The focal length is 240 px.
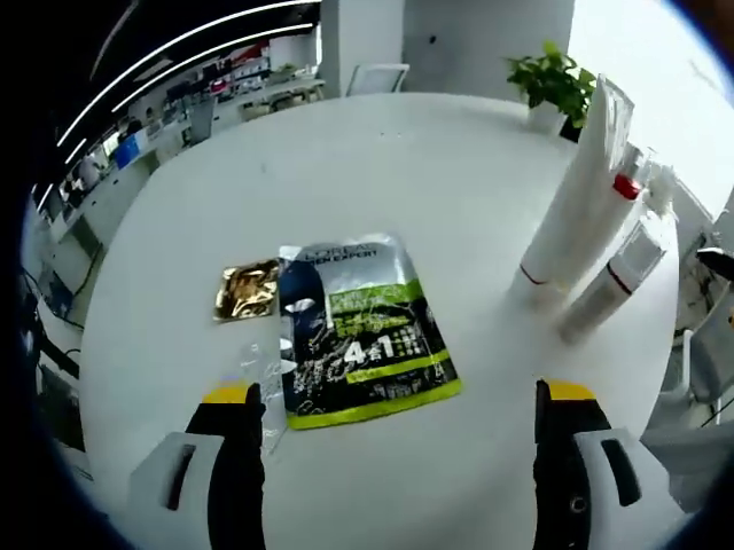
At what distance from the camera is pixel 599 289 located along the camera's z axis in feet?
0.390

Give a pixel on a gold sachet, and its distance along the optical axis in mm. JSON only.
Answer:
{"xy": [249, 290], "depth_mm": 192}

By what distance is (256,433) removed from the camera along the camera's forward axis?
0.070 metres

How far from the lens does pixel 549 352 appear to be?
0.161 m

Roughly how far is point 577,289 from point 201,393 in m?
0.360

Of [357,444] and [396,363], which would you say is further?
[396,363]

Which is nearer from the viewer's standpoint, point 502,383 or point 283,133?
point 502,383

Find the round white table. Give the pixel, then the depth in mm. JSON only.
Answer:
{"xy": [379, 149], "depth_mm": 373}

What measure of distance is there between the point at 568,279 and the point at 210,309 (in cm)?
32.8

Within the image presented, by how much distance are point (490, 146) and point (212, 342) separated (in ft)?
1.835

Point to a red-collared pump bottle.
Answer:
(629, 189)

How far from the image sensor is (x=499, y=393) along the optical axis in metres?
0.144

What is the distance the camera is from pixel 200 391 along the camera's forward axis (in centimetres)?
13.3

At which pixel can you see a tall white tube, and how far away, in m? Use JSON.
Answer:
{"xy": [574, 194], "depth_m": 0.104}

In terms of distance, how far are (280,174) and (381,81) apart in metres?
0.979

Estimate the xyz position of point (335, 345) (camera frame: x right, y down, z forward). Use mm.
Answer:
(-39, 45, 165)

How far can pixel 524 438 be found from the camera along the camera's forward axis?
0.122 m

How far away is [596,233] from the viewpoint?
0.130 meters

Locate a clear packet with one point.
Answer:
(265,372)

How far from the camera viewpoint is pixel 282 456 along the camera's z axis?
0.115 m

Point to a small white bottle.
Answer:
(610,281)

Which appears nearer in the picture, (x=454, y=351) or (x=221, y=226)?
(x=454, y=351)

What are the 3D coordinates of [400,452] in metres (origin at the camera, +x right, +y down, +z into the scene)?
(0.006, 0.105, 0.123)
